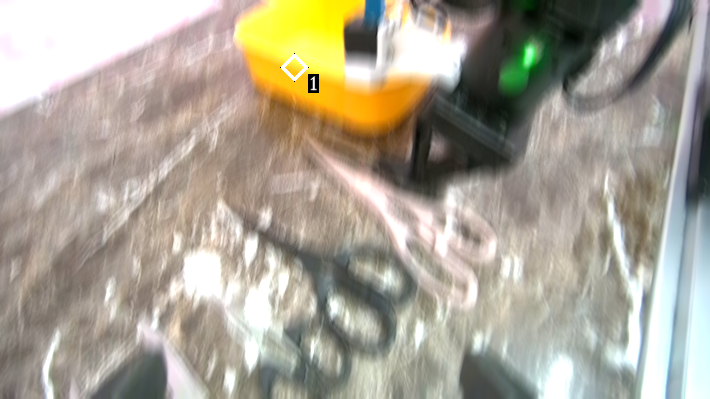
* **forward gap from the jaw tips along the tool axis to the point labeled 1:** 12 inches.
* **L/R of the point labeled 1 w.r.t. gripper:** Left.
